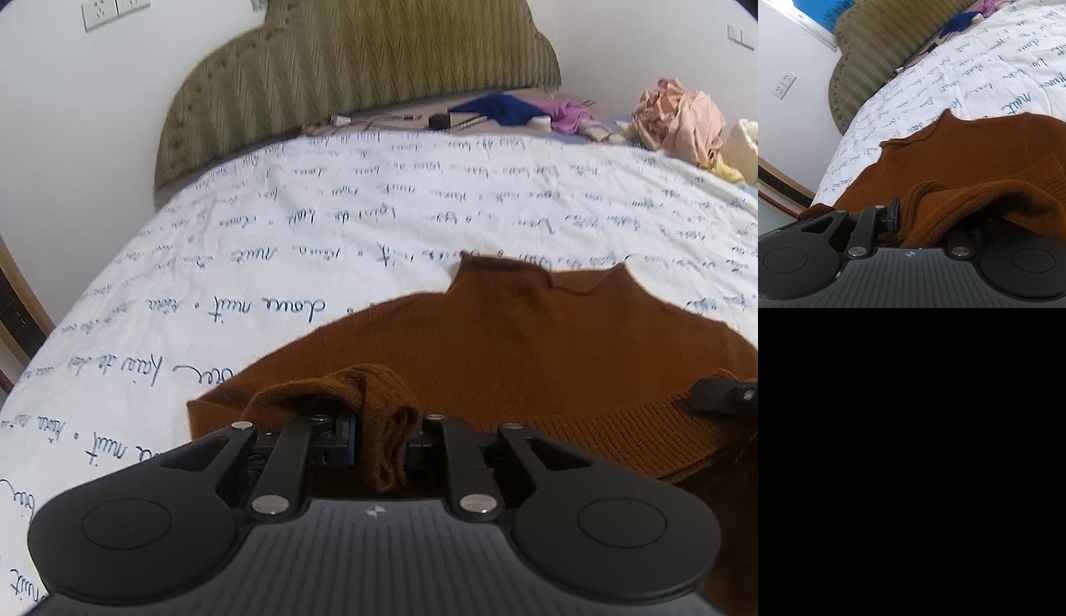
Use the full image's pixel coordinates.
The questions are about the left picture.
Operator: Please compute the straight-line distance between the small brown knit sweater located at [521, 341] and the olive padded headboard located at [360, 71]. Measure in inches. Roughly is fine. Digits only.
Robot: 40
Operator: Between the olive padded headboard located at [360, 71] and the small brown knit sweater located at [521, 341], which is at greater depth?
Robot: olive padded headboard
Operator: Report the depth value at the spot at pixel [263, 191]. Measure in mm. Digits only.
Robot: 404
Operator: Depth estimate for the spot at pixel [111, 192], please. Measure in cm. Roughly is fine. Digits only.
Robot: 66
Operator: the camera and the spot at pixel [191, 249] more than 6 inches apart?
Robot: yes
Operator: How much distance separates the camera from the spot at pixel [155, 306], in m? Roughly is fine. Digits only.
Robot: 0.27
